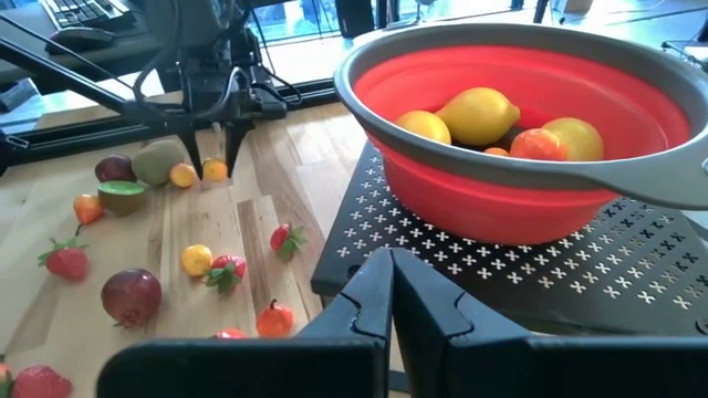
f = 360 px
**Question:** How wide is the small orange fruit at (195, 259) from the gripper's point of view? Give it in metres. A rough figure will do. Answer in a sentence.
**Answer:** For the small orange fruit at (195, 259), the width is 0.03 metres.

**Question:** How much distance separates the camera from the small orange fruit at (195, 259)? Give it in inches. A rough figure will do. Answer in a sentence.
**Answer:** Seen from the camera, the small orange fruit at (195, 259) lies at a depth of 14 inches.

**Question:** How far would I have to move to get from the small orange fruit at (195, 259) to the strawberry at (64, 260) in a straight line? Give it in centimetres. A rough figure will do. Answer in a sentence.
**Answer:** A straight line from the small orange fruit at (195, 259) to the strawberry at (64, 260) would be 13 centimetres long.

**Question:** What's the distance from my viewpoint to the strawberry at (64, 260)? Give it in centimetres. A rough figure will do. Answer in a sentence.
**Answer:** Looking through the camera, the strawberry at (64, 260) is about 36 centimetres away.

